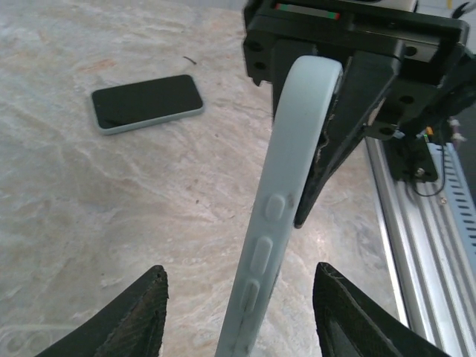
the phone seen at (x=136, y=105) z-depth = 40 centimetres
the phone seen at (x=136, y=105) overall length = 14 centimetres
